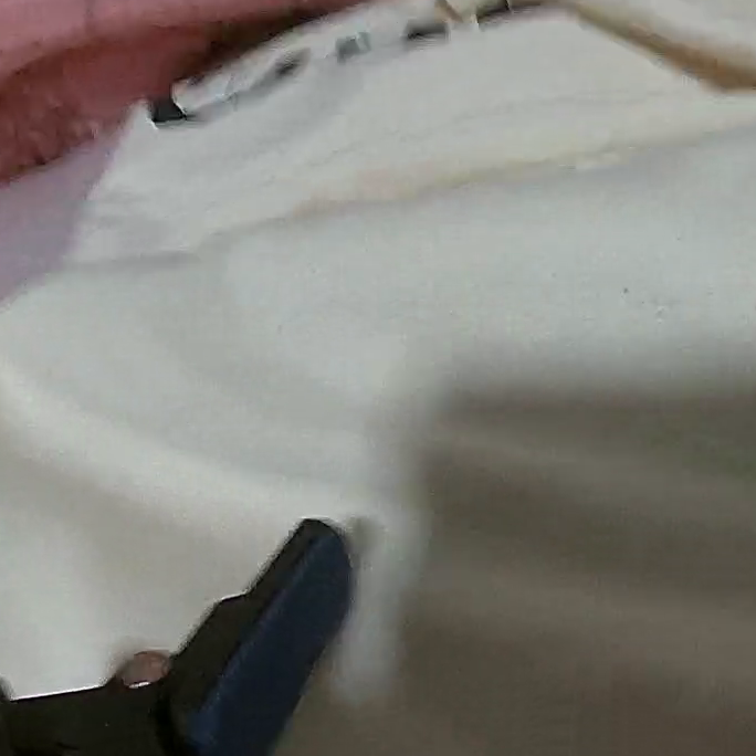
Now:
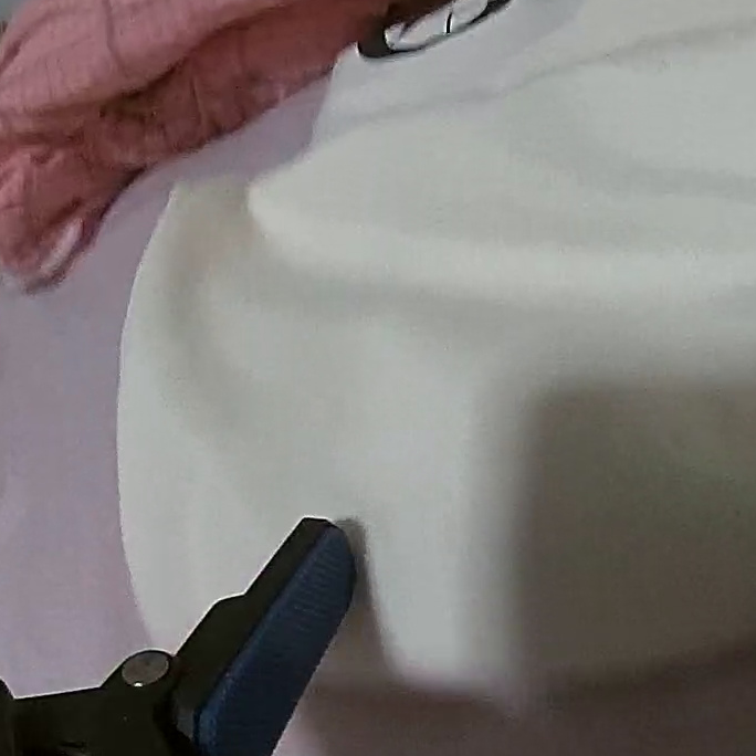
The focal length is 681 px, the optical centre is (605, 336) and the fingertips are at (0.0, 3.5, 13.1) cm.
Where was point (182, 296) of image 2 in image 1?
out of view
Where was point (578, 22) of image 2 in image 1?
[342, 119]
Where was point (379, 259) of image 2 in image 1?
[85, 447]
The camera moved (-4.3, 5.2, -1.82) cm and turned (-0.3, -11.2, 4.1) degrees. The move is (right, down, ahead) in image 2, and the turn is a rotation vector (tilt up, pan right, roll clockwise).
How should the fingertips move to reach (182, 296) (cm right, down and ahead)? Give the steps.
Same point in image 1: out of view, so can't triangulate
Depth by eye ~ 14.6 cm
Right of the camera ~ -10.5 cm
Down from the camera ~ -1.0 cm
From the fingertips = (right, down, depth) - fingertips = (-10.5, -1.0, 14.6) - (0.0, 3.5, 13.1) = (-10.5, -4.5, 1.5) cm
Would closing now pinch that exact spot? no
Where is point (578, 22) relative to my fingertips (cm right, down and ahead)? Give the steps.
Same point in image 1: (342, 119)
Lens distortion: too large to triangulate
Depth by eye ~ 26.6 cm
Right of the camera ~ -1.1 cm
Down from the camera ~ -13.3 cm
From the fingertips = (right, down, depth) - fingertips = (-1.1, -13.3, 26.6) - (0.0, 3.5, 13.1) = (-1.1, -16.8, 13.5) cm
Would closing now pinch that exact spot? no
